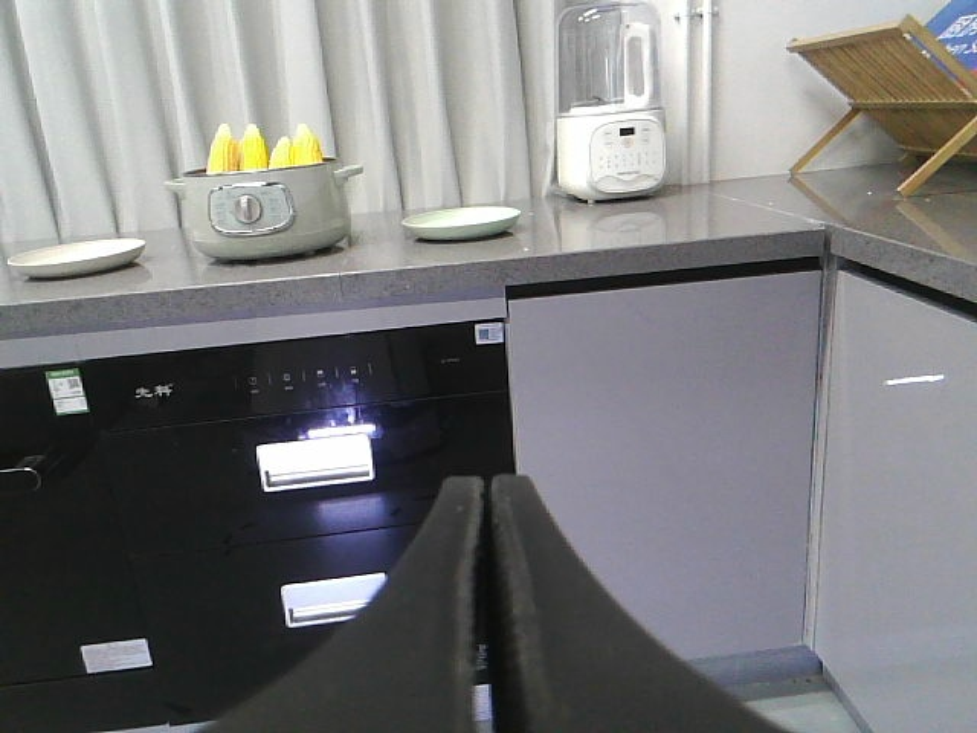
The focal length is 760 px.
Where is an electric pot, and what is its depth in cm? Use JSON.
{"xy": [241, 214], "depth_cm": 109.5}
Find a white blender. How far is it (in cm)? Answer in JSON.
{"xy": [608, 95], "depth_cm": 152.2}
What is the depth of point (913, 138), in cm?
151.9
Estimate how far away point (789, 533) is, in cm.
124.9
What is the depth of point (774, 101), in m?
1.657
